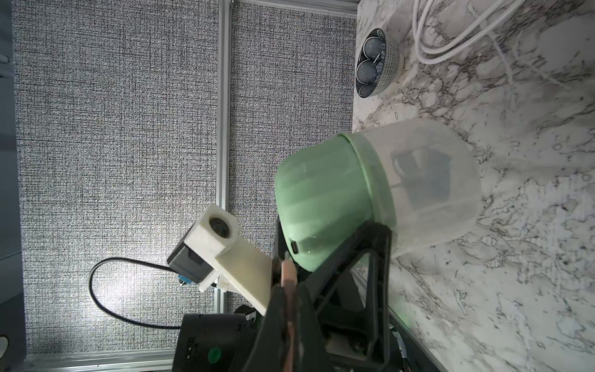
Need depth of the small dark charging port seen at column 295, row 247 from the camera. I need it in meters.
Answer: approx. 0.131 m
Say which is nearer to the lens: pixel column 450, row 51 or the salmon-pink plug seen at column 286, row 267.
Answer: the salmon-pink plug seen at column 286, row 267
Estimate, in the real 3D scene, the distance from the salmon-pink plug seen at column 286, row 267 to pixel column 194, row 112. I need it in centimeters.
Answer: approx. 65.0 cm
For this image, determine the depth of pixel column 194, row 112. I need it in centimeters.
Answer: approx. 63.6 cm
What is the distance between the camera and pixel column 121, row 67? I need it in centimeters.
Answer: approx. 60.7 cm
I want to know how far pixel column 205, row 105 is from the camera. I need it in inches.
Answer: approx. 25.2 in
